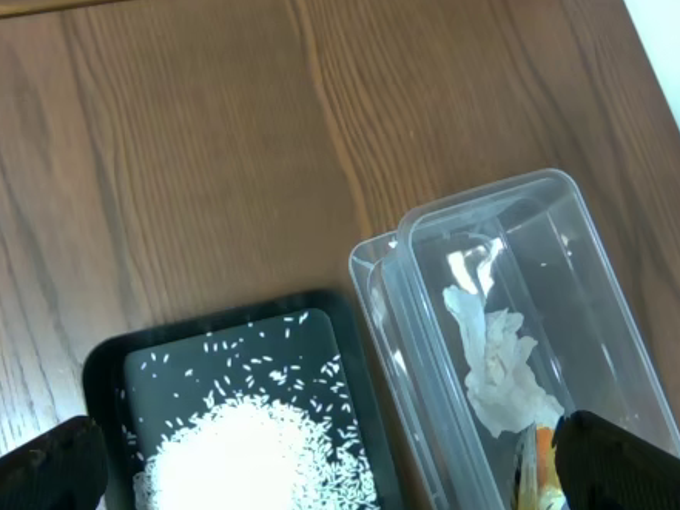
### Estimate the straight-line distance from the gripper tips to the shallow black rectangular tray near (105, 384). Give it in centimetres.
31.3

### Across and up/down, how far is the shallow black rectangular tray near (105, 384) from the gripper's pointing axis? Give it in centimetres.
left 16.0, down 16.4

